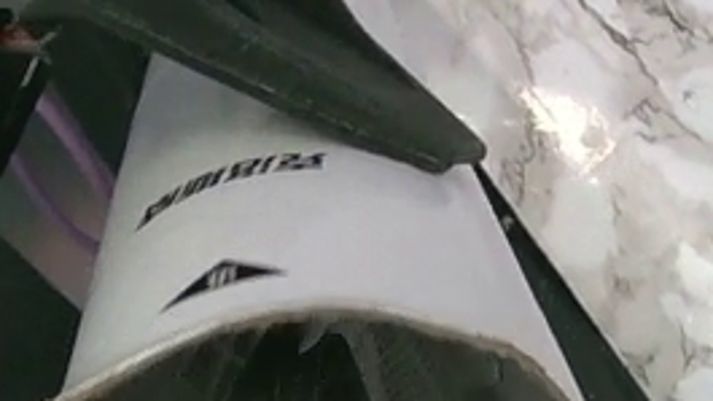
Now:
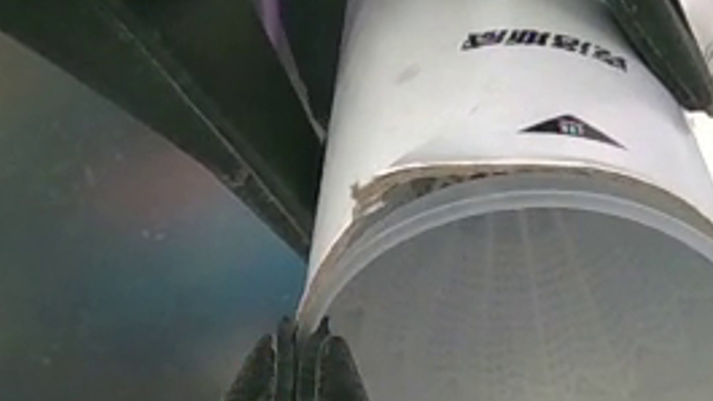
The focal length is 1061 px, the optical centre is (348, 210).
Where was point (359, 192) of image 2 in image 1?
moved
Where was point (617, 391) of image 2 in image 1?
out of view
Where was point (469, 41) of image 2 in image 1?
moved
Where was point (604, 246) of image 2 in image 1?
out of view
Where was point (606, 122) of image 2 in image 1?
moved
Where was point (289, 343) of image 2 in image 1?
on the gripper
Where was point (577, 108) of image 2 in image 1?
moved
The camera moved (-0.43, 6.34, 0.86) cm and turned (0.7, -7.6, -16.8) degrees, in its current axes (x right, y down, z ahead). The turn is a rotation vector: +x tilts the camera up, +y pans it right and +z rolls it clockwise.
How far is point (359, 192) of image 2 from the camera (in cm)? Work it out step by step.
Match in image 1: it moved, so can't triangulate
Estimated depth: about 14.4 cm
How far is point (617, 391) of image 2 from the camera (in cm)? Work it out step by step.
Match in image 1: out of view, so can't triangulate
Estimated depth: about 16.4 cm
